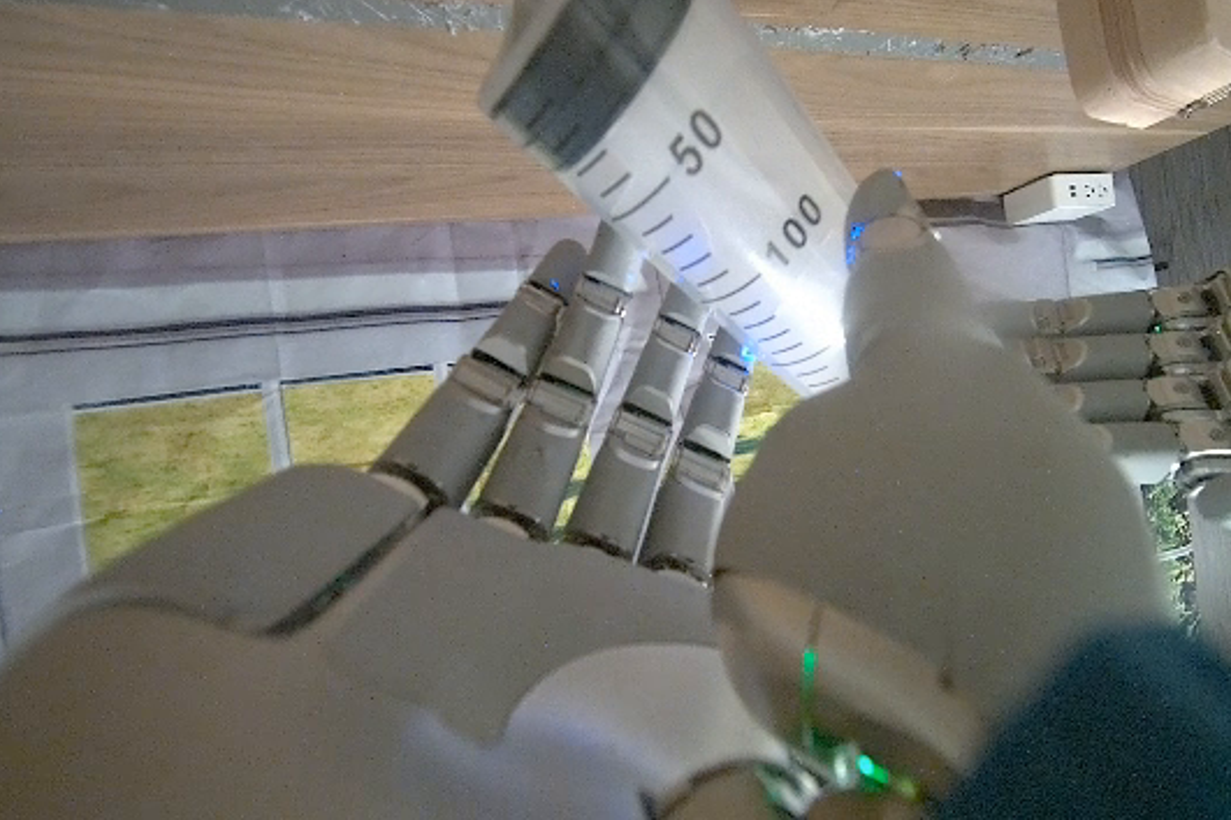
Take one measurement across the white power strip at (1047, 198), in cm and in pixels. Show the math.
True size ≈ 15.7 cm
Opposite edges: (1004, 202), (1114, 192)
Size in pixels = sqrt((1114 - 1004)^2 + (202 - 192)^2) = 110 px
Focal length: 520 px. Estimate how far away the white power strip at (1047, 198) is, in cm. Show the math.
Distance from the camera = focal length * true size / size in pixels = 520 * 15.7 / 110 = 74.2 cm
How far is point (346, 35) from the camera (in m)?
0.26
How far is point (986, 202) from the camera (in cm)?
74.9
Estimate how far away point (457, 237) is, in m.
0.49
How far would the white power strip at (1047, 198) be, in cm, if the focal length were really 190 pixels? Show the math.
Distance from the camera = focal length * true size / size in pixels = 190 * 15.7 / 110 = 27.1 cm
